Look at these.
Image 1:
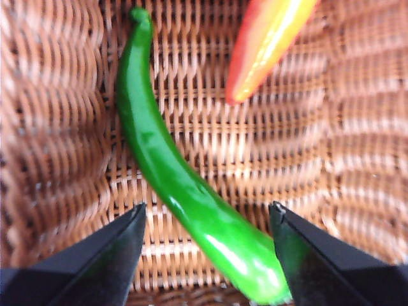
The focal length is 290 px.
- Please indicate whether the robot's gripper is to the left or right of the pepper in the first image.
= left
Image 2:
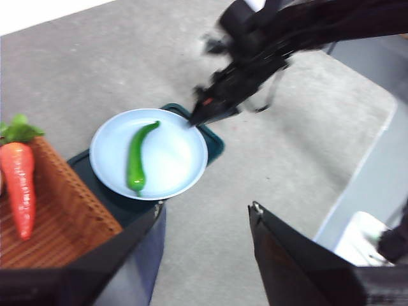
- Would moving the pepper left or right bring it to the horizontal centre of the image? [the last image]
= right
